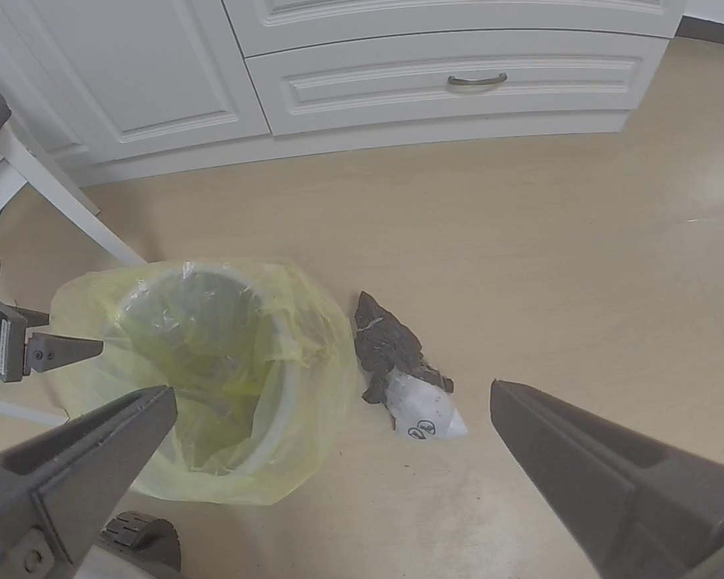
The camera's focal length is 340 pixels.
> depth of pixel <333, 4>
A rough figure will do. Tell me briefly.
Somewhere near 39 centimeters.
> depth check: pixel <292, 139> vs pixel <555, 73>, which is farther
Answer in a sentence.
It's pixel <292, 139>.
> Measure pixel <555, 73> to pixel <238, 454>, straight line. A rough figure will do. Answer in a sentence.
It comes to 73 centimeters.
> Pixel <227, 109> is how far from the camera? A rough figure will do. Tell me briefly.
Looks like 56 centimeters.
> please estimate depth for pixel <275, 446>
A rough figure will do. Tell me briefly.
Approximately 27 centimeters.
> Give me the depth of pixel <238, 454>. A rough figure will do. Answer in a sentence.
It's about 26 centimeters away.
